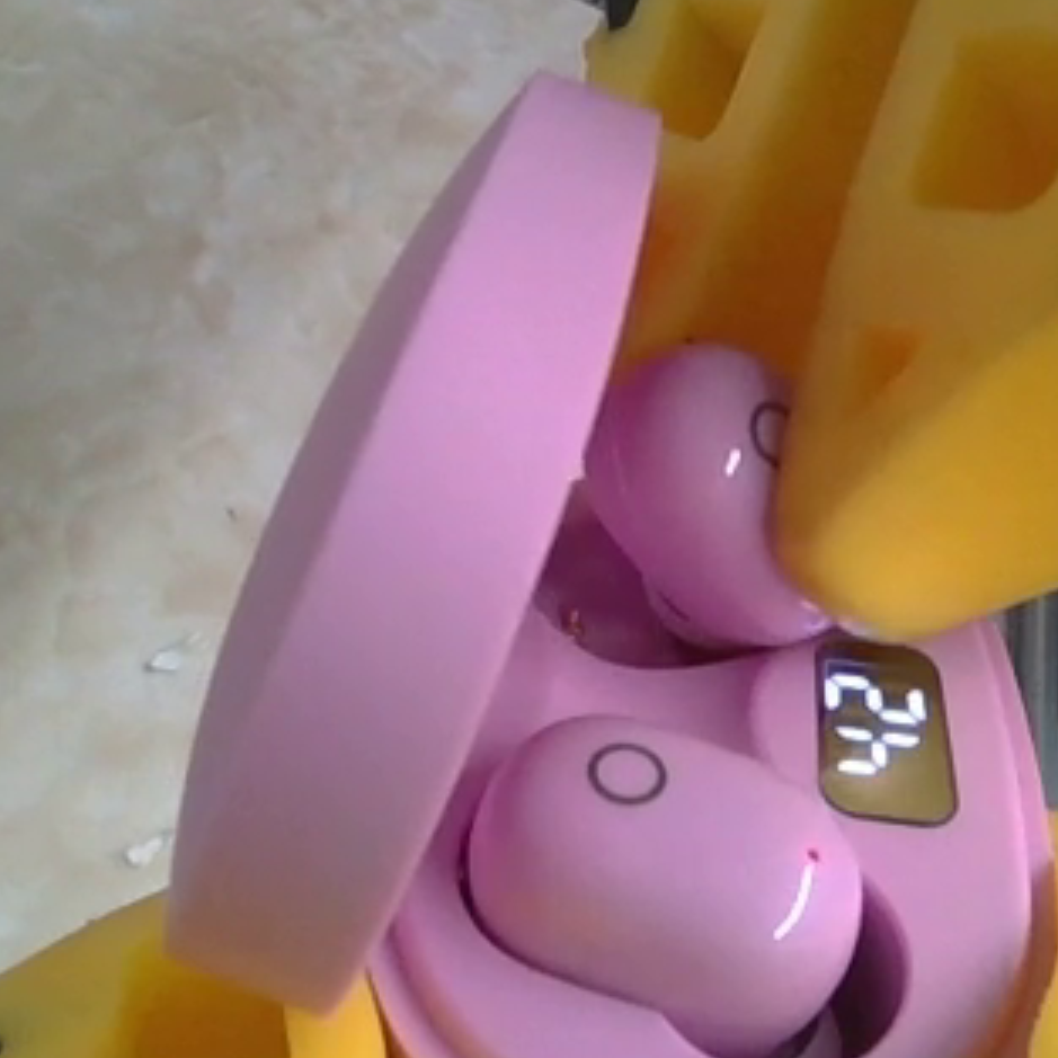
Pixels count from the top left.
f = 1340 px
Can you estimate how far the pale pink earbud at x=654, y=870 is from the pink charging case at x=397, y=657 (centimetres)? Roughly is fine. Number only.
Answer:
2
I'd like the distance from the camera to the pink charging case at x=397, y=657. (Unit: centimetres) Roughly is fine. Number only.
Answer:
6
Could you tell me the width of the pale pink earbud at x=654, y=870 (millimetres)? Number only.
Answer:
13
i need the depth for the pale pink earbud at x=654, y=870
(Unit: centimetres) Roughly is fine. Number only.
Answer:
7
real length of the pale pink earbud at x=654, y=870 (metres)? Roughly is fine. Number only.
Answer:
0.02
